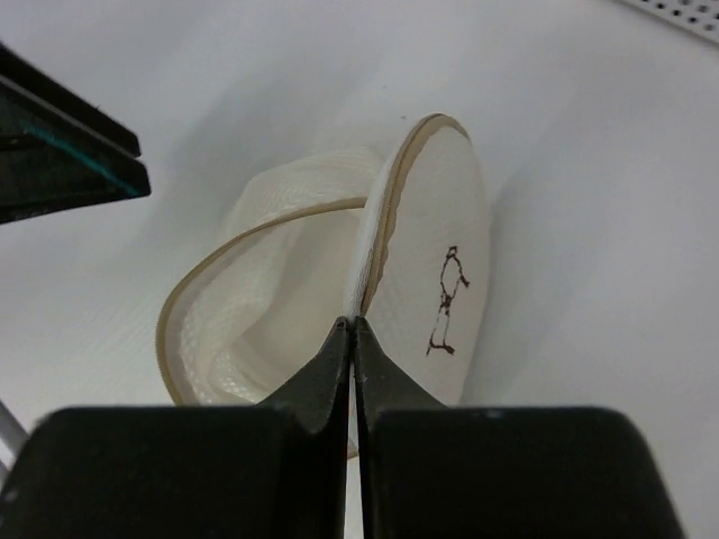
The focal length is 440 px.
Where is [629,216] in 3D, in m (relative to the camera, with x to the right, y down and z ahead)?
(0.169, -0.040, 0.280)

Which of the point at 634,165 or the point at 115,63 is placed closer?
the point at 634,165

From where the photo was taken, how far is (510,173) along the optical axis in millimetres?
295

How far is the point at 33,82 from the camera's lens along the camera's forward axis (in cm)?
20.8

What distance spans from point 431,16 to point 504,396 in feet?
0.906

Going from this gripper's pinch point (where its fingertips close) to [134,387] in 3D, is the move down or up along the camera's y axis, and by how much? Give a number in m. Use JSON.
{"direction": "down", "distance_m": 0.055}

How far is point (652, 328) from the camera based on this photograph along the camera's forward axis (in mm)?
267

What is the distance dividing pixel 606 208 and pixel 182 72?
1.077 feet

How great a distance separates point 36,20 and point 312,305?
0.354 m

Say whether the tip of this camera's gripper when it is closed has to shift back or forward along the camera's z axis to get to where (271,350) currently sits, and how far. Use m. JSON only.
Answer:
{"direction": "forward", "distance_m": 0.124}

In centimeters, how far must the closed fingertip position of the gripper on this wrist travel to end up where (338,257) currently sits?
15.0

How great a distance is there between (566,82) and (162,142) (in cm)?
29.8

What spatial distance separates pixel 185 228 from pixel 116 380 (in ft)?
0.379

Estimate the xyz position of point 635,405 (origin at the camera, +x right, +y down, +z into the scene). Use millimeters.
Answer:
(160, 75, 260)

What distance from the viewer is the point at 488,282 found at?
0.284 meters

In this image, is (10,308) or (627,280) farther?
(10,308)

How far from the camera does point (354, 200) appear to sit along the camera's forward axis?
29.7cm

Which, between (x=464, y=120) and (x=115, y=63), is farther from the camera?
(x=115, y=63)

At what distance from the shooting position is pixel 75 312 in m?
0.315

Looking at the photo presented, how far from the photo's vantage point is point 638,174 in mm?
284

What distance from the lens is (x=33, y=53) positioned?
365 mm

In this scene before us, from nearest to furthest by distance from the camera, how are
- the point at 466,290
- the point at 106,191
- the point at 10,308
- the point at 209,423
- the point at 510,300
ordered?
the point at 209,423 → the point at 106,191 → the point at 466,290 → the point at 510,300 → the point at 10,308

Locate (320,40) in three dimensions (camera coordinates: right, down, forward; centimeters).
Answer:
(-3.3, -18.2, 33.4)

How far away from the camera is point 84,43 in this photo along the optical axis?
0.361m

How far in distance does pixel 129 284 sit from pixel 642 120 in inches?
14.56

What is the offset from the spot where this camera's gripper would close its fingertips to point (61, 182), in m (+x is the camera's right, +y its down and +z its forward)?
(-0.104, -0.054, 0.003)

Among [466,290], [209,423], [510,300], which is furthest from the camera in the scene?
[510,300]
